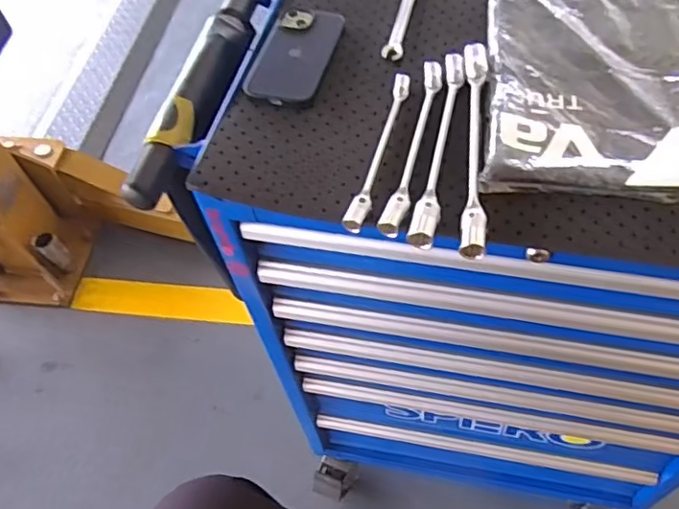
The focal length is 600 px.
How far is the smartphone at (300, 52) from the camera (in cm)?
66.2
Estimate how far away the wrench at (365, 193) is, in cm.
58.5
